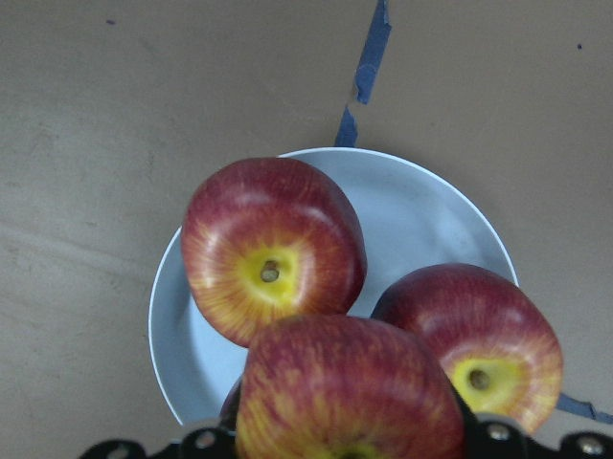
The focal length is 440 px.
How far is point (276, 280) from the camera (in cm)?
16.3
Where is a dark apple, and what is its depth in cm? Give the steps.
Position in the image: (273, 251)
Edges: (186, 273), (355, 214)
Apparent span = sqrt((355 - 186)^2 + (273 - 214)^2) = 179 px
Physical span: about 6.9 cm
Depth = focal length * physical span / apparent span = 440 * 6.9 / 179 = 17.0 cm
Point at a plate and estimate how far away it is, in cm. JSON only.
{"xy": [418, 222], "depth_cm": 22.4}
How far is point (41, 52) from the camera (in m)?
0.220
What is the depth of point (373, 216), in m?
0.226
